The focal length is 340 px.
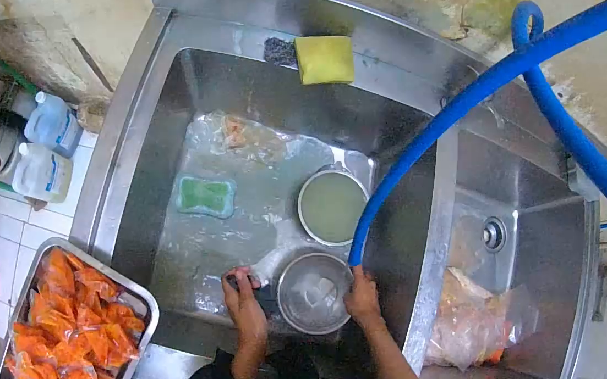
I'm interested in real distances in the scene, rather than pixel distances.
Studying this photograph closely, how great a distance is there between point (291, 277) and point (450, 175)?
17.10 inches

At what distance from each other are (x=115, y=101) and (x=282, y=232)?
493 millimetres

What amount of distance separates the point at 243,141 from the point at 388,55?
40.6 centimetres

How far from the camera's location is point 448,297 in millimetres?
785

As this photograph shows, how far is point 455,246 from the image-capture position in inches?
35.94

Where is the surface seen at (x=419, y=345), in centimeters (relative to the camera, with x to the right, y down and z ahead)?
(21.3, 26.4, 52.6)

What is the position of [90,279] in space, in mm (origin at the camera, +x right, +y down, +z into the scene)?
(-275, 114, 366)

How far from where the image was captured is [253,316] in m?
0.464

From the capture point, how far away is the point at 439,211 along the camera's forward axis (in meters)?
0.580

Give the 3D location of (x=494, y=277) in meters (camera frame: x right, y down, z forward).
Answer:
(0.623, 0.258, 0.932)

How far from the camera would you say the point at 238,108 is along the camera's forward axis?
788 mm

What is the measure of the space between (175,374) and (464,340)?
28.74 inches

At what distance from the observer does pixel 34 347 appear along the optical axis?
1.021 feet

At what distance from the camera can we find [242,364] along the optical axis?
40.7 centimetres

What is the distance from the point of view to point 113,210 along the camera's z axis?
1.515 ft

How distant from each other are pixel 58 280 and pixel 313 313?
0.564 metres

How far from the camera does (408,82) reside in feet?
2.071
